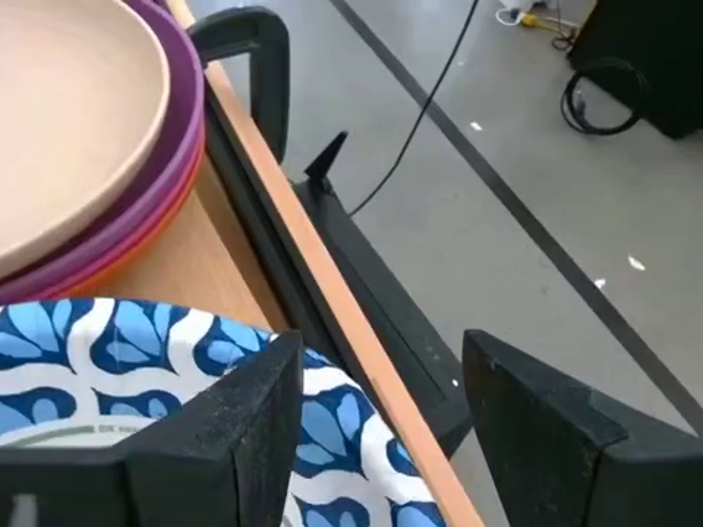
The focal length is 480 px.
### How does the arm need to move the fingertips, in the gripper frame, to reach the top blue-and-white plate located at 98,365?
0.079 meters left, 0.016 meters down, 0.017 meters forward

